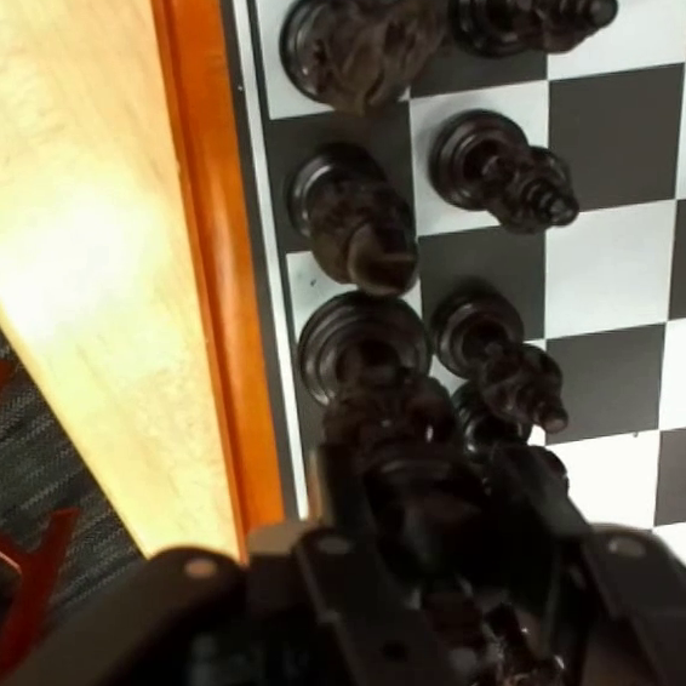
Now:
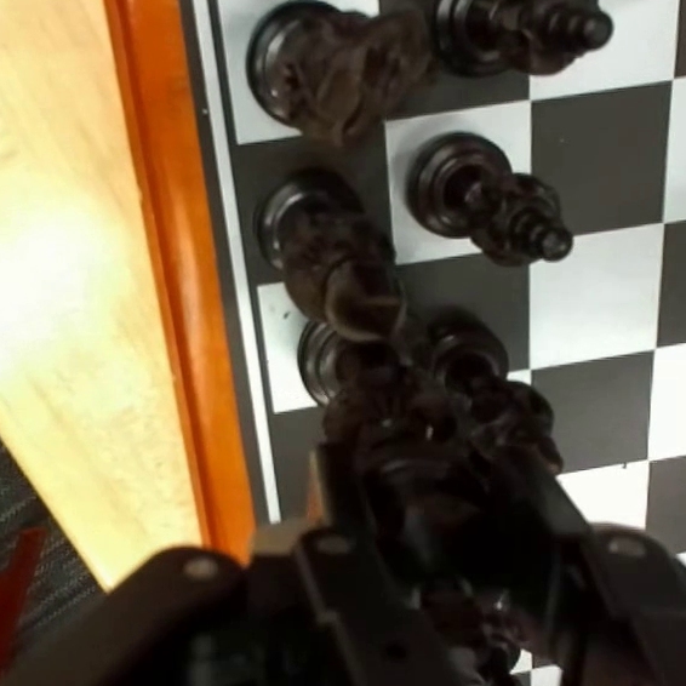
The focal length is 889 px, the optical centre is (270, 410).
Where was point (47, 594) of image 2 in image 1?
[78, 574]
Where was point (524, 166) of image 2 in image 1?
[540, 142]
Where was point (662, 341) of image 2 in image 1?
[673, 314]
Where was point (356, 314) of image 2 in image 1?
[375, 270]
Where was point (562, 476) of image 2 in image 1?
[574, 446]
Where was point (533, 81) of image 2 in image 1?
[551, 62]
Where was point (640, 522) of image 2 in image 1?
[649, 497]
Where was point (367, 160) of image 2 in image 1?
[391, 135]
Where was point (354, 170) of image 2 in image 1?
[378, 144]
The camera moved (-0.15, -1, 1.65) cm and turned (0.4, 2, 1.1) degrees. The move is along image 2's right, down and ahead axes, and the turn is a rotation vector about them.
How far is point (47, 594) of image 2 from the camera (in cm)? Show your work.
Same point in image 1: (78, 574)
Lens distortion: small
With the camera's turn undone = (78, 574) rotated by (-0.4, -2, -1.1) degrees = (48, 586)
Disparity in y = 586 - 594 = -8 px, too small to triangulate
Depth ≈ 149.6 cm
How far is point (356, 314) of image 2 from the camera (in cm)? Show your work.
Same point in image 1: (375, 270)
Lens distortion: small
With the camera's turn undone = (375, 270) rotated by (-0.4, -2, -1.1) degrees = (341, 275)
Disparity in y = 275 - 314 = -39 px
Pixels from centre = 275 - 410 = -135 px
Depth = (focal length · move down - pixels from centre · move ahead) / disparity = (889 · (-1) - (-135) · 1.65) / (-39) = (-889 - (-222.75)) / (-39) = -666.25 / (-39) = 17.1 cm
